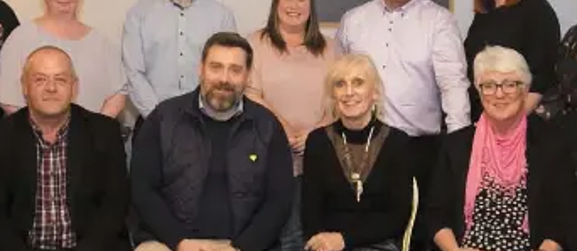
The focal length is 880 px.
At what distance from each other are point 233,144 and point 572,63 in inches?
54.2

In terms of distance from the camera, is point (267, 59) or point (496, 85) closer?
point (496, 85)

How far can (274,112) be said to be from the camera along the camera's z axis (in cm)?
380

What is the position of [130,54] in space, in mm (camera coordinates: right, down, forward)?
(-713, -320, 3950)

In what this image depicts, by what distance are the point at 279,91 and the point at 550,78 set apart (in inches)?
45.4

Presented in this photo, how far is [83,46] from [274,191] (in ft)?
3.62

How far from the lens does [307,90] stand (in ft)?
12.4

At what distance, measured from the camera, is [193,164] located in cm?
330

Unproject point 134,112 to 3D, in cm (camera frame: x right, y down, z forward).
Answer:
(-83, -7, 473)

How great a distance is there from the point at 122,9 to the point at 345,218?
211cm

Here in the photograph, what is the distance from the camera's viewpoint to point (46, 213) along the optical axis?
127 inches

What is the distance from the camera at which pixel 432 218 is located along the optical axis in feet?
10.7

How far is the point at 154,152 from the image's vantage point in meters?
3.33

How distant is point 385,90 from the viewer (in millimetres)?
3863

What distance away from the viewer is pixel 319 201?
10.9 ft

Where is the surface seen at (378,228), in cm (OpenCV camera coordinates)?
(33, 37, 325)

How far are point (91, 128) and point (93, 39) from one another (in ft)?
2.05

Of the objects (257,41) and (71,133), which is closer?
(71,133)

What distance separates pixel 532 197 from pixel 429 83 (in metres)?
0.86

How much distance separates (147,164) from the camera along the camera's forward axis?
10.9 ft
